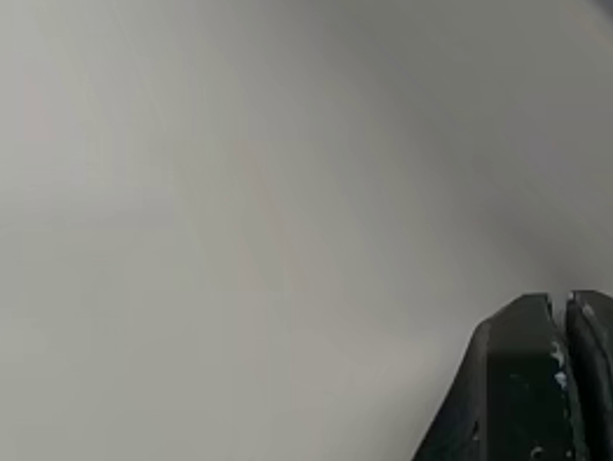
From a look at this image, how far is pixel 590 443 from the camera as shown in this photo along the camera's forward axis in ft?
0.225

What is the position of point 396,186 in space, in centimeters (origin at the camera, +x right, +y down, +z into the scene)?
(1.1, -0.5, 10.8)

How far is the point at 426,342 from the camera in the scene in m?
0.100

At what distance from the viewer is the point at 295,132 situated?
112mm

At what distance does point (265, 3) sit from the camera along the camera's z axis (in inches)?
4.74

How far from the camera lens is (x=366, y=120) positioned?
112 millimetres

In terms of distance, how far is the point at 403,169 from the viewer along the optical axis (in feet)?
0.357

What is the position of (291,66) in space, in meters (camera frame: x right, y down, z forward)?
(-0.002, -0.020, 0.116)

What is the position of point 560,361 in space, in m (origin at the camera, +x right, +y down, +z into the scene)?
(0.021, 0.011, 0.073)

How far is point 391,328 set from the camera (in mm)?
101

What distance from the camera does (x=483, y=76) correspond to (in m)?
0.112

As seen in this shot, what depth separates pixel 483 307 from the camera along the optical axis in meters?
0.100
